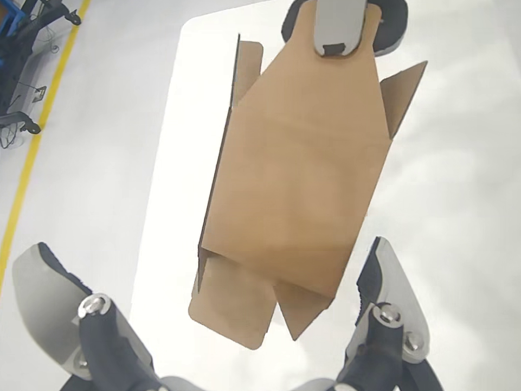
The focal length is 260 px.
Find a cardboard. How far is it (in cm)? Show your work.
Pixel: (310, 128)
Edge pixels: (222, 141), (370, 199)
Size in pixels = sqrt((370 - 222)^2 + (199 - 141)^2) = 159 px
Actual size: about 7.8 cm
Distance = focal length * actual size / size in pixels = 260 * 7.8 / 159 = 12.8 cm
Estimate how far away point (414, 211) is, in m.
0.342
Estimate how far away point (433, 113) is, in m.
0.369
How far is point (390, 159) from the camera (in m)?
0.368
